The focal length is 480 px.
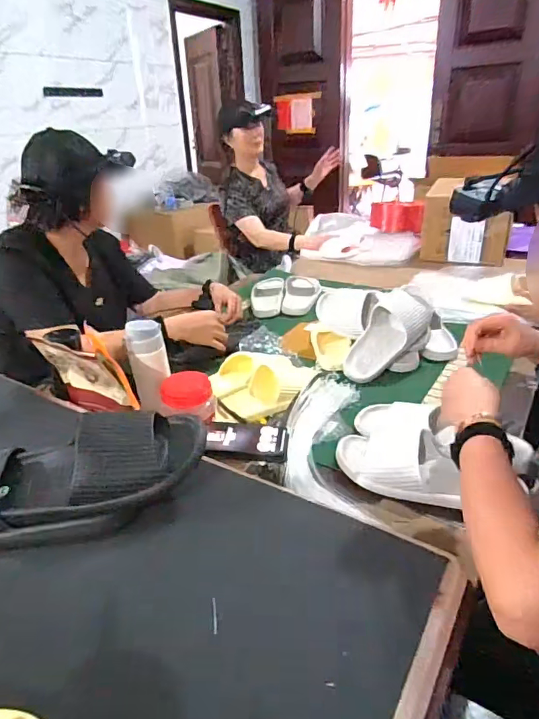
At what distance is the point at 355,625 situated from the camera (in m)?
0.45

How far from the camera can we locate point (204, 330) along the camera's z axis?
1.15m

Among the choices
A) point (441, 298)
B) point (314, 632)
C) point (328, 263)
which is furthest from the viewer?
point (328, 263)

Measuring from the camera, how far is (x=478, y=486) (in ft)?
1.64

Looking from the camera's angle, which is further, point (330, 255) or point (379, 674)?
point (330, 255)

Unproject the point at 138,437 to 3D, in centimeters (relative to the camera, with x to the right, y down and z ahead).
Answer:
(-16.0, 9.6, 58.6)

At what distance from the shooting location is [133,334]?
818mm

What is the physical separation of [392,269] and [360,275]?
0.12 metres

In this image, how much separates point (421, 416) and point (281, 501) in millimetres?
355

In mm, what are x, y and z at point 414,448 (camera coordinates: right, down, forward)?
(227, 140, 752)

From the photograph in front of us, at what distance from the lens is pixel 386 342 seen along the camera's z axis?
109.0cm

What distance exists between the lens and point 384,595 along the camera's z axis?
0.47m

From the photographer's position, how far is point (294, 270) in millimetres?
2005

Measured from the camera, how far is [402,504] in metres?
0.73

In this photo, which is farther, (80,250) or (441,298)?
(441,298)

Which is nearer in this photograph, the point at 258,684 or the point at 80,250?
the point at 258,684

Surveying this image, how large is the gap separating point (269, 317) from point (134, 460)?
90.7 cm

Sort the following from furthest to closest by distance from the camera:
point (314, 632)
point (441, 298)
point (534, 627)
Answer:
point (441, 298), point (314, 632), point (534, 627)

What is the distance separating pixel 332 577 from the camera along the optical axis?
489 mm

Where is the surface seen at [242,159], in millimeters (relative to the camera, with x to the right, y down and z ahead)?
(-124, -934, 2237)

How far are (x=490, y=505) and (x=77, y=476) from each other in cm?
44.6

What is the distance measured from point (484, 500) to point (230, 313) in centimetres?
97.0

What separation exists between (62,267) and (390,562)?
106.4 centimetres
